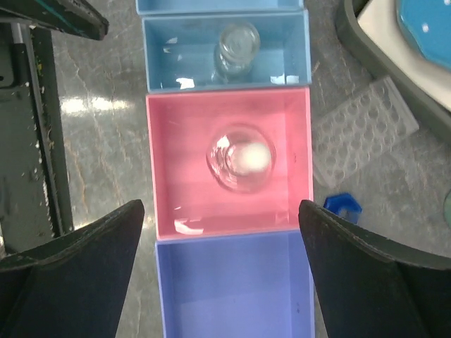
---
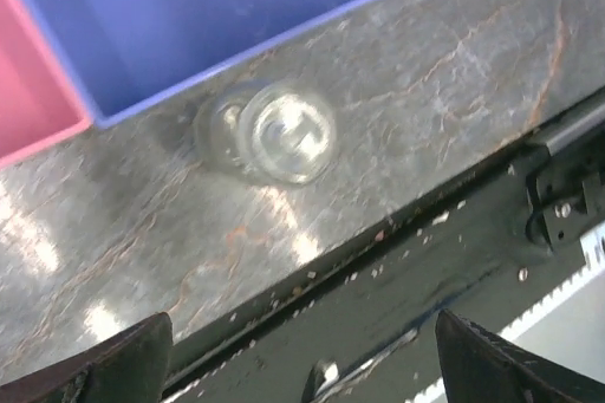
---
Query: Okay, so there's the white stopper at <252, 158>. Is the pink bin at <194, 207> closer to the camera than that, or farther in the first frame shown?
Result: farther
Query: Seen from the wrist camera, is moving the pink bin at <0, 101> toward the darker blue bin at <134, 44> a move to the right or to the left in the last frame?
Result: right
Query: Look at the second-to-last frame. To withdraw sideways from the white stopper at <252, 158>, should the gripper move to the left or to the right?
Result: left
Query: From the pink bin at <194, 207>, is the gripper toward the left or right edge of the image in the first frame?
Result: right
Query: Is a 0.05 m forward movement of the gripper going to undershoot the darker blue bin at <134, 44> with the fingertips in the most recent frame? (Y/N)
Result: Y.
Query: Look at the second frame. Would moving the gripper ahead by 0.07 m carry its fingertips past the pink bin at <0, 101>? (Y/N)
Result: N.
